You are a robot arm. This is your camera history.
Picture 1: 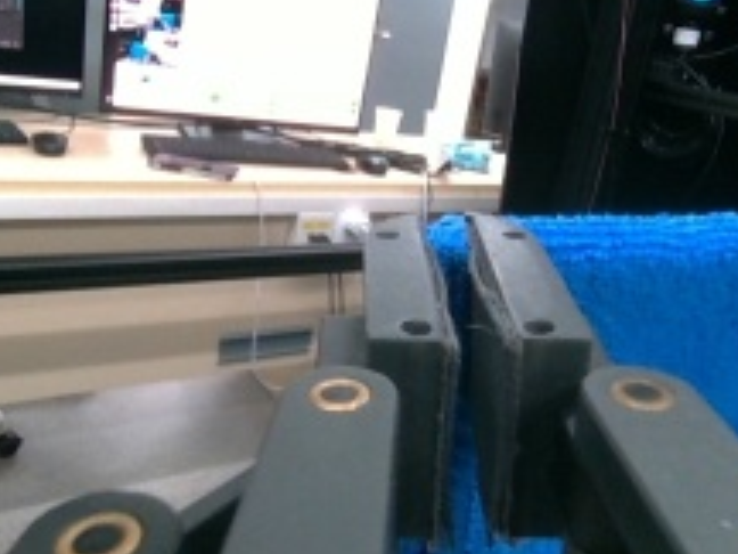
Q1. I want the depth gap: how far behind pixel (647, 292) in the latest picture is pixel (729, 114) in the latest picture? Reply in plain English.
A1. It's 109.7 cm deeper.

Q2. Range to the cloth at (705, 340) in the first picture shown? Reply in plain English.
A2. Roughly 16.4 cm.

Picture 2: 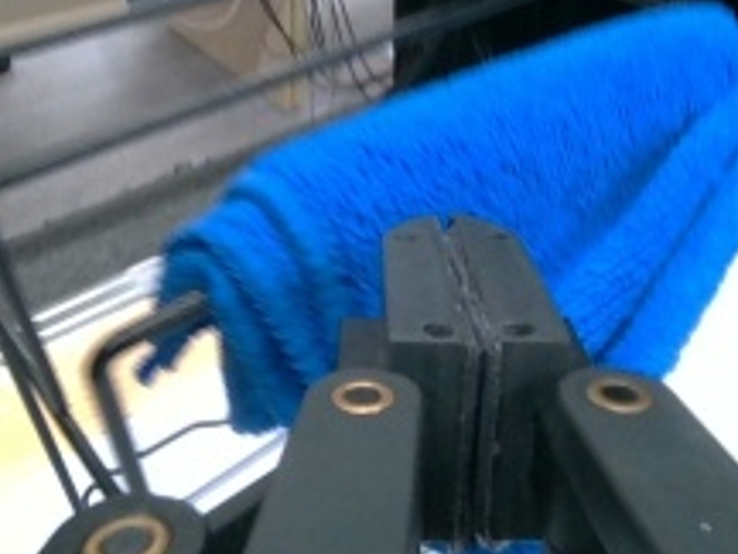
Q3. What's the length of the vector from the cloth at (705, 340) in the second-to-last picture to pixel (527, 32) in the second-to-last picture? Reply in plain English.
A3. That's roughly 119.7 cm.

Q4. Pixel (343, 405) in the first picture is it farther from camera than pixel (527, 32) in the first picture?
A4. no

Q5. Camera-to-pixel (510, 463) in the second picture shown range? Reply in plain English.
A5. 8.2 cm or so.

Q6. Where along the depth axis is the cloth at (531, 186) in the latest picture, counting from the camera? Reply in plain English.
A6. Its depth is about 14.6 cm.

